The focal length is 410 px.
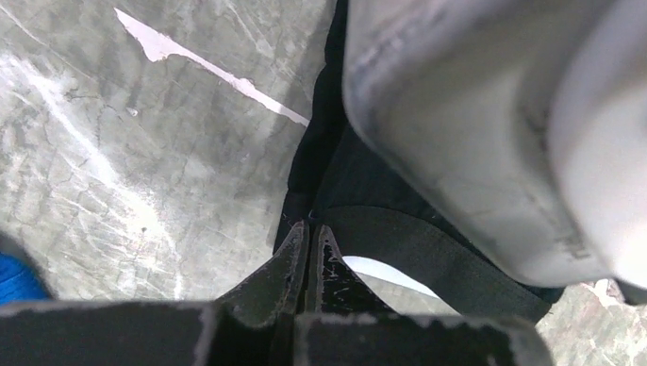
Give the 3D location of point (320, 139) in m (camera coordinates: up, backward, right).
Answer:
(0.019, -0.172, -0.001)

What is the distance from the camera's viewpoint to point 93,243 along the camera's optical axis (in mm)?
162

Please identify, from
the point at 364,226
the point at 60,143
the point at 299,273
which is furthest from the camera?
the point at 364,226

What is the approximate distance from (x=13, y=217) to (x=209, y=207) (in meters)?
0.070

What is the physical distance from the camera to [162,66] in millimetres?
147

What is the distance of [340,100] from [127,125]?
0.082 metres

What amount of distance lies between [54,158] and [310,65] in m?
0.100

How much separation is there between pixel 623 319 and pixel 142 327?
0.339 m

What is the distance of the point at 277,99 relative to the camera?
0.532ft

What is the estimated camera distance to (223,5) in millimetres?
146

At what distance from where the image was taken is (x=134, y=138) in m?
0.153

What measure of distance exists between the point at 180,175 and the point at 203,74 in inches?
1.60

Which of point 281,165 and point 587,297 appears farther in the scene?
point 587,297

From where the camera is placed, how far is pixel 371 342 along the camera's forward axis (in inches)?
1.26

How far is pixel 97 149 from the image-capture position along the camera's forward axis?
151 mm

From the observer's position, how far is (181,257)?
6.84 inches

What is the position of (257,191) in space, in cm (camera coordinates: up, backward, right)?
(-0.4, -17.3, -2.8)

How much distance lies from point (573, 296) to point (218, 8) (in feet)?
0.854

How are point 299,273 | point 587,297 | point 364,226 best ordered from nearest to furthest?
point 299,273 → point 364,226 → point 587,297

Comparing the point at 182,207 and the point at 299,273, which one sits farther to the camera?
the point at 182,207

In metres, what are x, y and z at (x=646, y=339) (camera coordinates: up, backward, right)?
(-0.115, -0.290, 0.237)

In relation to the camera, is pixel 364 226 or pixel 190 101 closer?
pixel 190 101

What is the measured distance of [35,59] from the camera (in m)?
0.136
